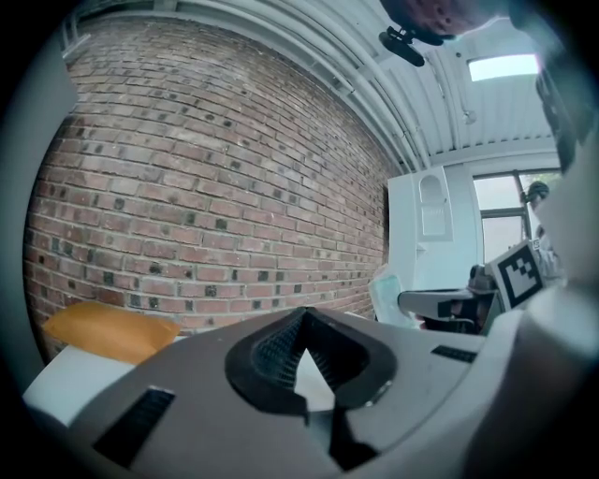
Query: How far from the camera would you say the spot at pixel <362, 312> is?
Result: It's about 1008 millimeters away.
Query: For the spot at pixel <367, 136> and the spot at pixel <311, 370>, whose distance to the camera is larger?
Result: It's the spot at pixel <367, 136>.
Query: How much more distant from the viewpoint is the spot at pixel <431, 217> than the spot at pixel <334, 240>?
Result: 423 millimeters farther.
